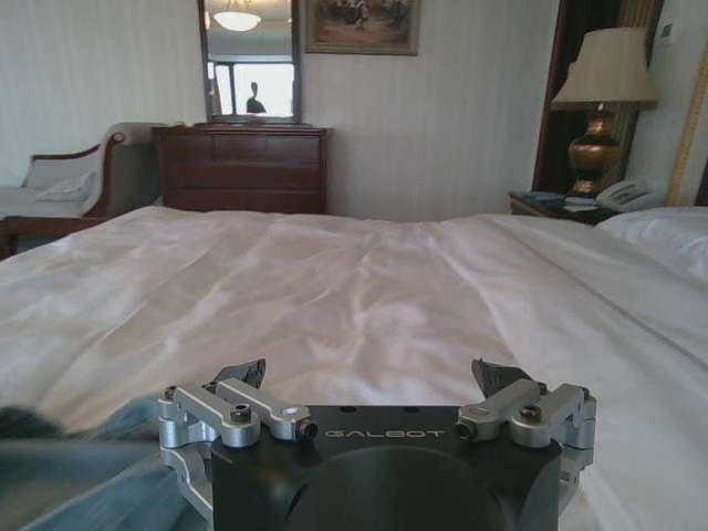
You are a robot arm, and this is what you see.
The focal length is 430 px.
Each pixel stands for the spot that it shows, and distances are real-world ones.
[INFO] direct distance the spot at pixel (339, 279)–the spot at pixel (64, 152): 3.5 metres
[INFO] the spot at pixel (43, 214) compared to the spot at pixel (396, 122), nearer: the spot at pixel (43, 214)
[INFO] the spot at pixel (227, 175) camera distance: 3.0 metres
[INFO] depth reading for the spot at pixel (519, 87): 3.2 metres
